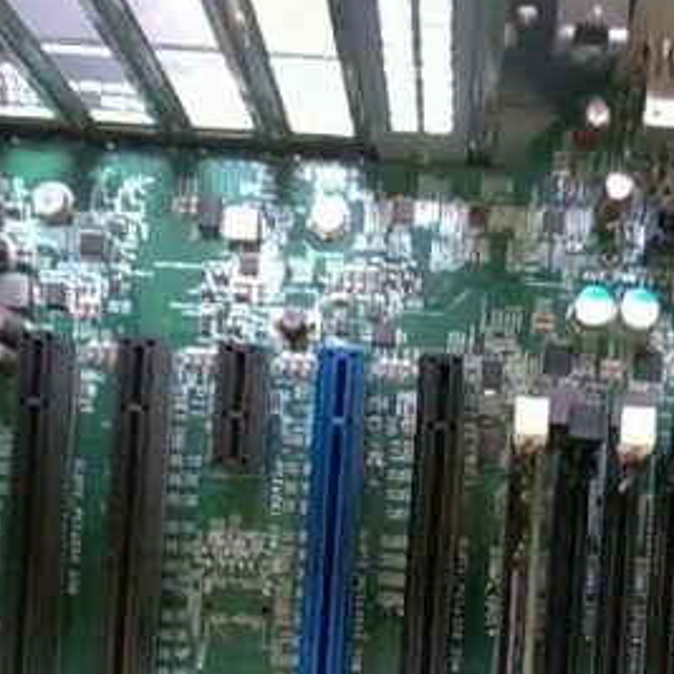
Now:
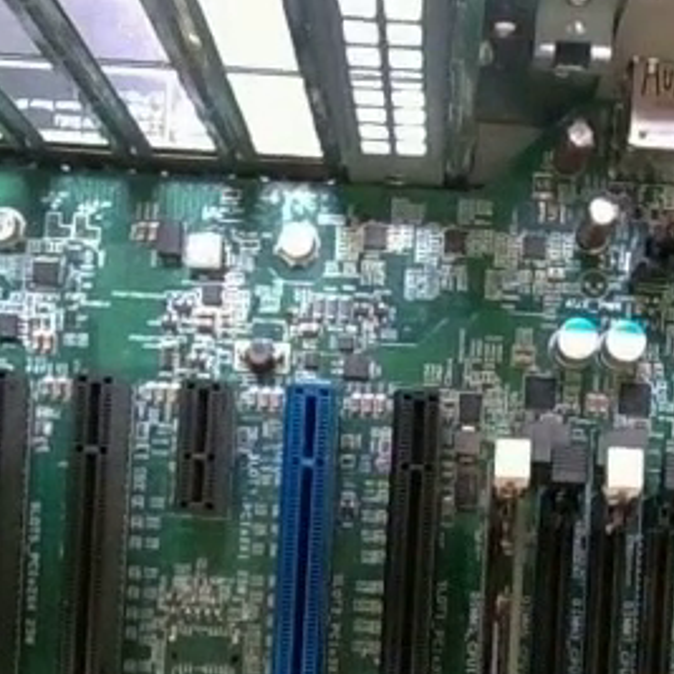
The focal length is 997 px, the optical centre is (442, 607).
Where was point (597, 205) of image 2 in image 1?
[613, 181]
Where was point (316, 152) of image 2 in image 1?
[348, 131]
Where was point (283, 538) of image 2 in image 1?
[314, 494]
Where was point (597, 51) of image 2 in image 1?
[614, 33]
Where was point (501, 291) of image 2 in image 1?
[521, 263]
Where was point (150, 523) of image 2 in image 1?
[188, 481]
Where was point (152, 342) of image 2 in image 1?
[192, 309]
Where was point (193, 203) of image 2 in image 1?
[231, 179]
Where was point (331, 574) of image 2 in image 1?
[358, 529]
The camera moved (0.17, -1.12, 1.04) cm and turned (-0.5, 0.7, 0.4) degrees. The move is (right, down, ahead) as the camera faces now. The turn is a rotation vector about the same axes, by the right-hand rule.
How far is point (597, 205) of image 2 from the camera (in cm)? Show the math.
Same point in image 1: (613, 181)
Lens distortion: small
Without the rotation = (613, 181) rotated by (0.5, -0.7, -0.4) degrees = (598, 170)
Disparity in y = 170 - 205 = -35 px
Pixels from centre = 170 - 607 = -437 px
Depth = (focal length × move down - pixels from centre × move ahead) / disparity = (997 × (-1.12) - (-437) × 1.04) / (-35) = (-1116.64 - (-454.48)) / (-35) = -662.16 / (-35) = 18.9 cm
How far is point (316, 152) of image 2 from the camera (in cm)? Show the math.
Same point in image 1: (348, 131)
Lens distortion: small
Without the rotation = (348, 131) rotated by (0.5, -0.7, -0.4) degrees = (332, 120)
Disparity in y = 120 - 152 = -32 px
Pixels from centre = 120 - 607 = -487 px
Depth = (focal length × move down - pixels from centre × move ahead) / disparity = (997 × (-1.12) - (-487) × 1.04) / (-32) = (-1116.64 - (-506.48)) / (-32) = -610.16 / (-32) = 19.1 cm
